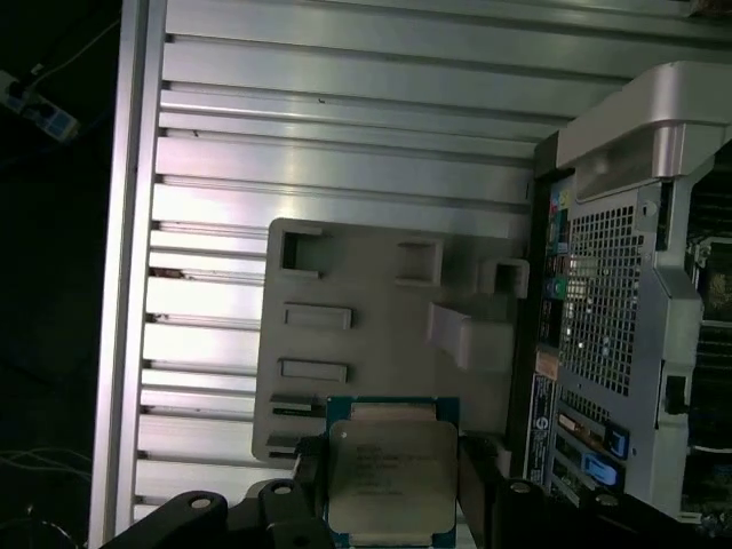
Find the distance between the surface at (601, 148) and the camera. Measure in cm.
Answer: Around 27.9 cm.
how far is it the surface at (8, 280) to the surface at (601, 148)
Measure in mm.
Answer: Around 1369 mm.
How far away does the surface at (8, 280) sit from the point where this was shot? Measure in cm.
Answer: Around 114.2 cm.
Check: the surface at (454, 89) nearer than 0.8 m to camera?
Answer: Yes.
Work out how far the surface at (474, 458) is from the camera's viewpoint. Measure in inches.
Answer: Around 5.2 in.
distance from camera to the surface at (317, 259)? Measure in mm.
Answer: Around 378 mm.
